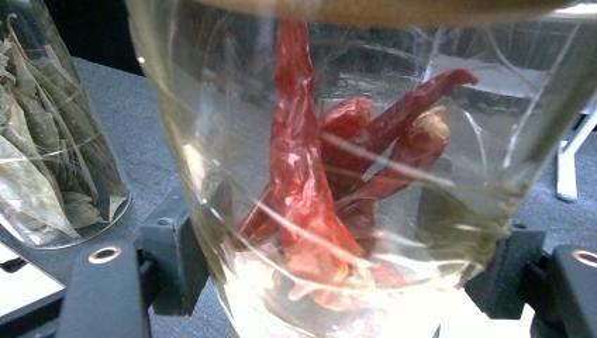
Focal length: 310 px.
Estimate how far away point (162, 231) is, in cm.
6.7
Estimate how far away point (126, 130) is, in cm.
26.4
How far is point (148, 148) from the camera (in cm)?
24.5
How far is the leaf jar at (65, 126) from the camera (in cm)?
16.9
